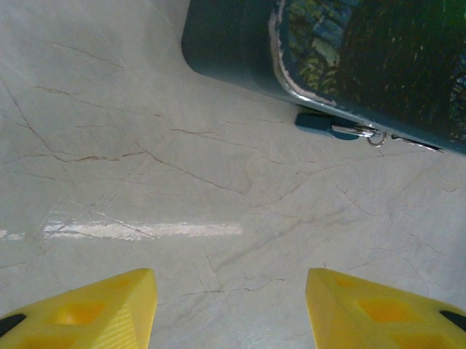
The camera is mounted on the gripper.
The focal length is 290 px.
Q: How much do I need to move up or down, in my own frame, to center the gripper on the padlock @ [316, 123] (cm)? Digits only. Count up as positive.
A: 3.1
Q: By how much should the gripper move forward to bring its tips level with the padlock @ [316, 123] (cm)? Digits only.
A: 7.9
Q: Which way is the padlock @ [316, 123] from the gripper, left or right?
A: right
